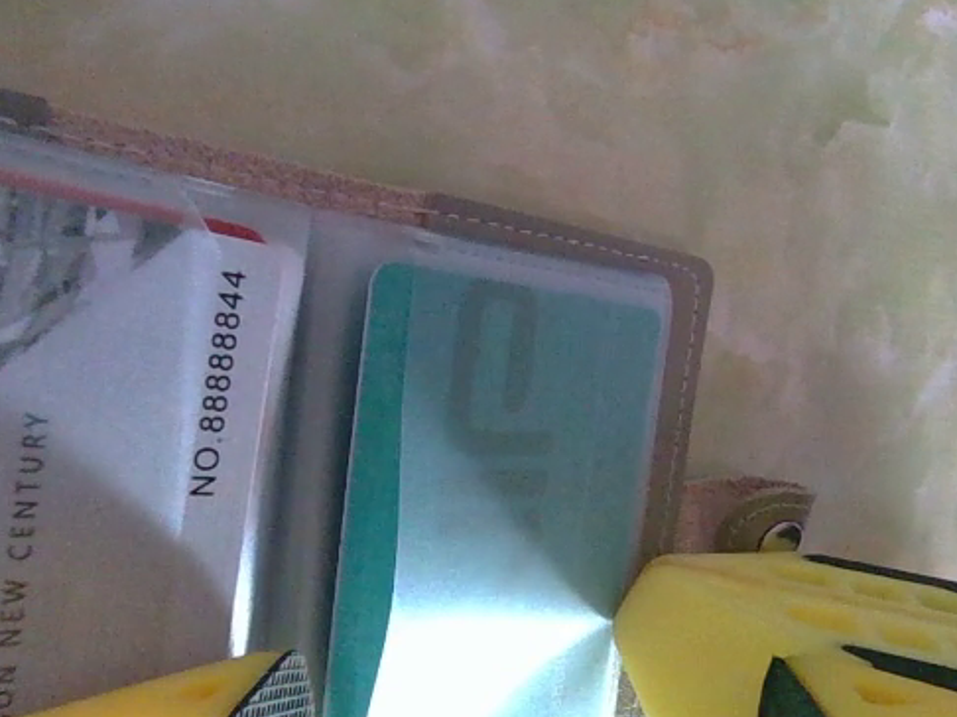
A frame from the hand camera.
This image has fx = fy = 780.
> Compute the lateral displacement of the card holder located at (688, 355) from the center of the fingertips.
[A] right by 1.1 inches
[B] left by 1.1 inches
[A] right by 1.1 inches
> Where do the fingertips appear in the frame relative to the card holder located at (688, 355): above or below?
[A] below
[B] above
[A] below
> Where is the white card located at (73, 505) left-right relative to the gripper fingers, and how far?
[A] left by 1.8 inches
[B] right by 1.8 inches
[A] left by 1.8 inches
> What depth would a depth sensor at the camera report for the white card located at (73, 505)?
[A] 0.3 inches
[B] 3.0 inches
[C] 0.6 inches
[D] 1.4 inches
[B] 3.0 inches
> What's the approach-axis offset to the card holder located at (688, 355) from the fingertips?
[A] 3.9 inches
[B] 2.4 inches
[B] 2.4 inches
